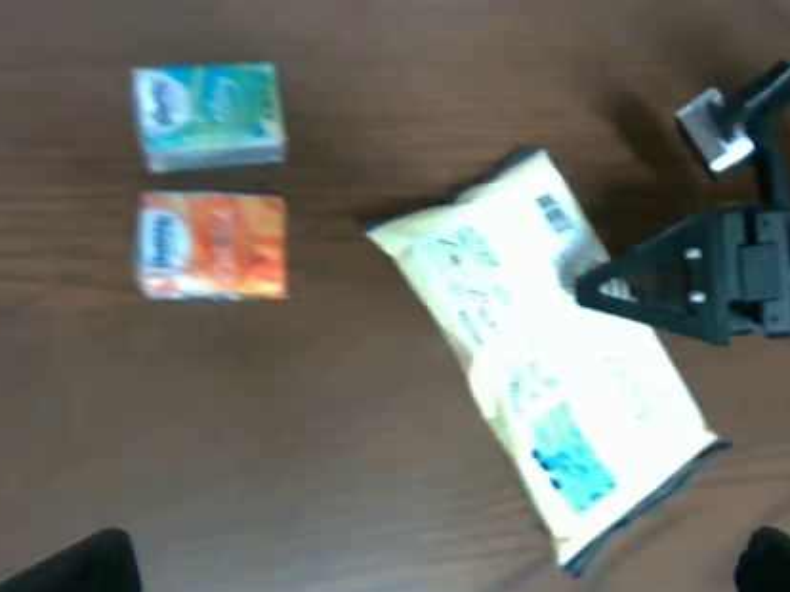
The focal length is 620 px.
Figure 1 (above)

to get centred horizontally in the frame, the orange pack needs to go right.
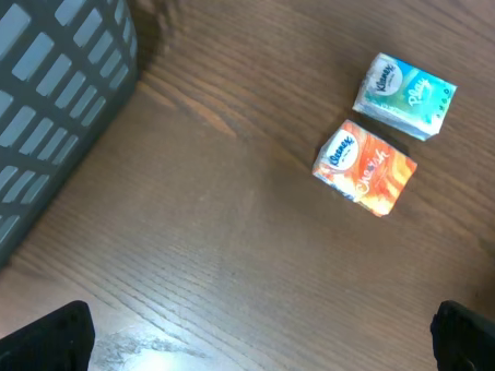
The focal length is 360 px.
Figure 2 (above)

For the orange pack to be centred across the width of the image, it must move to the left.
